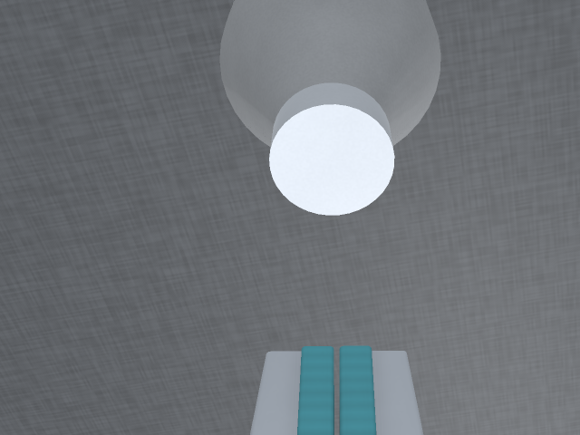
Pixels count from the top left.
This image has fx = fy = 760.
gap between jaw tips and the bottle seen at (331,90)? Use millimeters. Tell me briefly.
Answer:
The bottle seen at (331,90) lies roughly 82 mm from the fingertips.
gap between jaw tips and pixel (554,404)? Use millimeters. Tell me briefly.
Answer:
Pixel (554,404) lies roughly 433 mm from the fingertips.
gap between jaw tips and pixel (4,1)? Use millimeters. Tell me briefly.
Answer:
Pixel (4,1) lies roughly 320 mm from the fingertips.
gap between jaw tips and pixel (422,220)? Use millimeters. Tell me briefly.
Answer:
Pixel (422,220) lies roughly 318 mm from the fingertips.
